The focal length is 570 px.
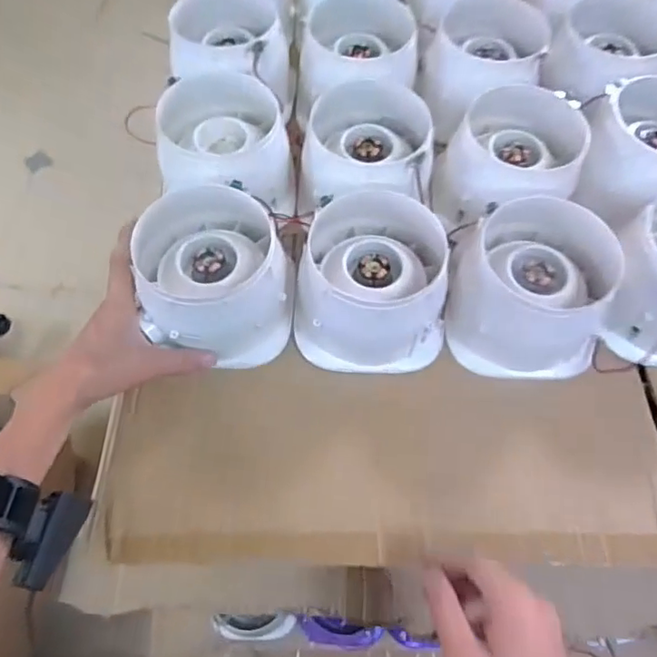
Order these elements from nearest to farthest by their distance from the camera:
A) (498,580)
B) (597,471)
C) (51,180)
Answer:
1. (498,580)
2. (597,471)
3. (51,180)

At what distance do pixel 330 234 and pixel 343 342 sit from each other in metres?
0.111

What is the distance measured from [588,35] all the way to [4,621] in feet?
4.069

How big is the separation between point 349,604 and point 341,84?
489 millimetres

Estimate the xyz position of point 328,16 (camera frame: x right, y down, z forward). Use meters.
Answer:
(0.000, -0.330, 0.599)

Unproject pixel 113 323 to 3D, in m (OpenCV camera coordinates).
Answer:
(-0.178, -0.004, 0.470)

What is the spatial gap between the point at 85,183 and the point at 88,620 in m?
1.412

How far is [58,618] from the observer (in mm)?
1102

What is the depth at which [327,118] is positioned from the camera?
55.9 cm

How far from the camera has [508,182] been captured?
1.672 ft

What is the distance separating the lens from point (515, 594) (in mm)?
340

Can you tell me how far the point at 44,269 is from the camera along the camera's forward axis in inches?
72.67

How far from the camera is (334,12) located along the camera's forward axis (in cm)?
59.8

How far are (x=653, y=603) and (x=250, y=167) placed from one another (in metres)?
0.550

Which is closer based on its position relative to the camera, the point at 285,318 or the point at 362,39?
the point at 285,318

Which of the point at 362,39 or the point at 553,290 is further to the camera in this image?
the point at 362,39

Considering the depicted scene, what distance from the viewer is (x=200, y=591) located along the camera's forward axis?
1.711ft

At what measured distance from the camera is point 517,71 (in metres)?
0.574

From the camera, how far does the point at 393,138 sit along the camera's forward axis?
1.790 ft

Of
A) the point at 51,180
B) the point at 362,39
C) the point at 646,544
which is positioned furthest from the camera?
the point at 51,180

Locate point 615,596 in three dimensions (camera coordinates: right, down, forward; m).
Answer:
(0.272, 0.254, 0.536)

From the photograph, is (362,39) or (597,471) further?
(362,39)

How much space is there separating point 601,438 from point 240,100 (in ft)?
1.547
